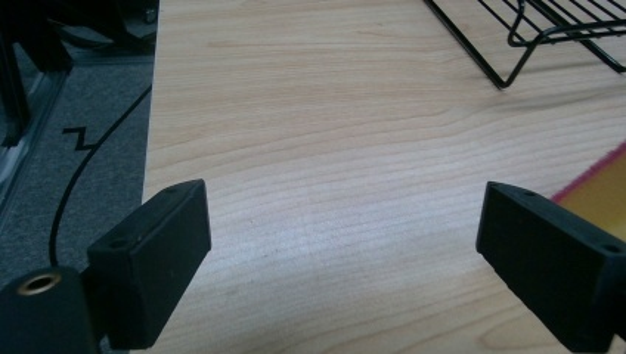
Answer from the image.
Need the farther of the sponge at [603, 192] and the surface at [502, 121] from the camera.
The surface at [502, 121]
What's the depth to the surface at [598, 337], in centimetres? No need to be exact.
6 cm
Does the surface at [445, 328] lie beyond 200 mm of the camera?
No
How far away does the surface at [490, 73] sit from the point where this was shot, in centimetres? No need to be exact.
23 cm
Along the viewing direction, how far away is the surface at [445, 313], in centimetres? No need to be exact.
14 cm
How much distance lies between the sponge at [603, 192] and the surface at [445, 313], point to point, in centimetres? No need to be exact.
7 cm
